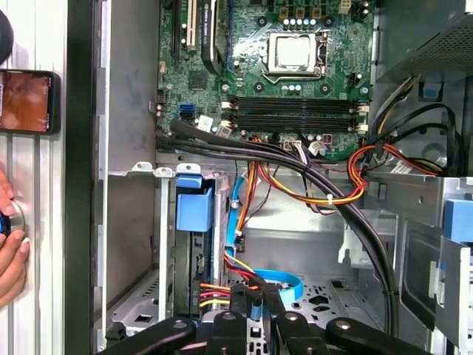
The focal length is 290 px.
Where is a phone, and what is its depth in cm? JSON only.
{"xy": [30, 92], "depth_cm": 37.1}
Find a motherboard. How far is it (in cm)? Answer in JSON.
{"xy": [275, 72], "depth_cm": 33.6}
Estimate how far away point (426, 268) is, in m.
0.205
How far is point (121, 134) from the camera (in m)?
0.276
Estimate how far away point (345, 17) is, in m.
0.330
